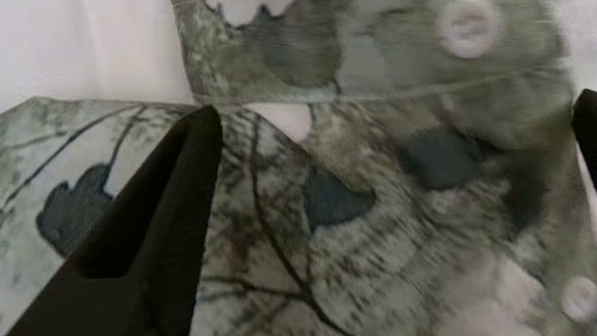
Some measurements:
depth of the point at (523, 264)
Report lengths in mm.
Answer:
151 mm
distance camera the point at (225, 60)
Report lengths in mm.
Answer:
158 mm
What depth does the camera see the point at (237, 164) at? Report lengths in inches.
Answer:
6.2 in
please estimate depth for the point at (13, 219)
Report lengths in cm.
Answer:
14.8 cm
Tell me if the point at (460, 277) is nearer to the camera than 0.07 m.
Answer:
no
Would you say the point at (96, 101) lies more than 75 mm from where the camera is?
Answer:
yes
